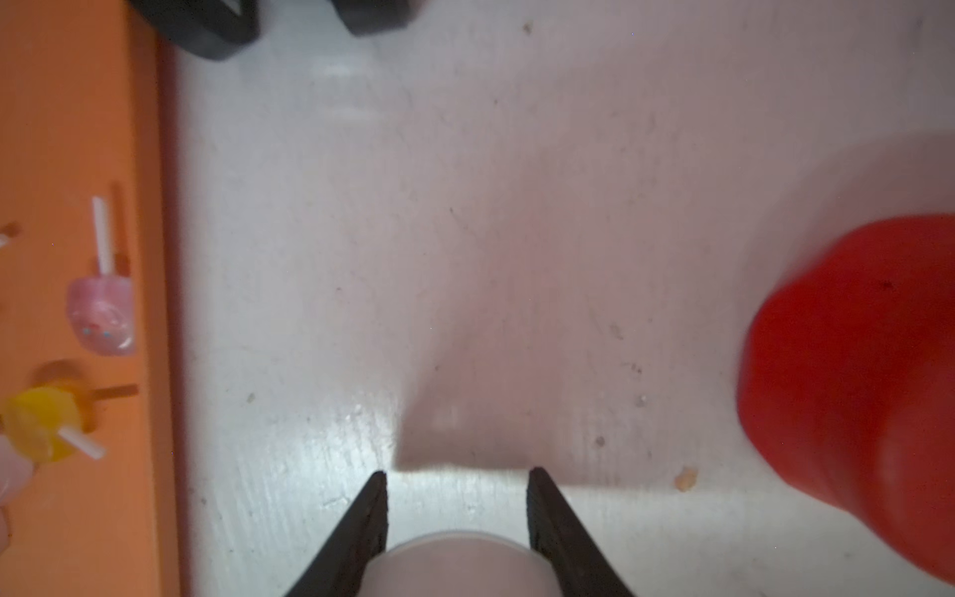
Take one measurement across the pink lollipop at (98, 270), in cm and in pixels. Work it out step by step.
True size ≈ 4.0 cm
Edge pixels: (96, 197), (101, 354)
Size in pixels = sqrt((101 - 96)^2 + (354 - 197)^2) = 157 px
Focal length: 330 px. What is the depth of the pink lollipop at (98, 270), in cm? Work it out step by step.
Distance = focal length * true size / size in pixels = 330 * 4.0 / 157 = 8.4 cm
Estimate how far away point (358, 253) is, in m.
0.09
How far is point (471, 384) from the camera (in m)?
0.10
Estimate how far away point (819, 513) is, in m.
0.09
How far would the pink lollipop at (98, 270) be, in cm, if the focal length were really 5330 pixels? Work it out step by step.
Distance = focal length * true size / size in pixels = 5330 * 4.0 / 157 = 135.8 cm
